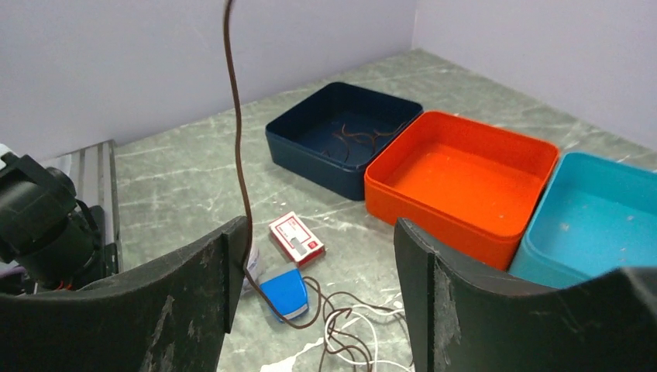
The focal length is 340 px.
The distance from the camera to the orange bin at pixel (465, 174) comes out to 0.473 m.
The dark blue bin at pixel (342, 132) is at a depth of 0.578 m.
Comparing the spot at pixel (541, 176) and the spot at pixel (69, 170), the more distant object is the spot at pixel (69, 170).
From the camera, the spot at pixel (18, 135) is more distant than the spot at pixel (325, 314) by 0.213 m.
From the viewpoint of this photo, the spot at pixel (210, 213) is 0.464 m away.
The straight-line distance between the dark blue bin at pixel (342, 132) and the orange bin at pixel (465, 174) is 0.215 m.
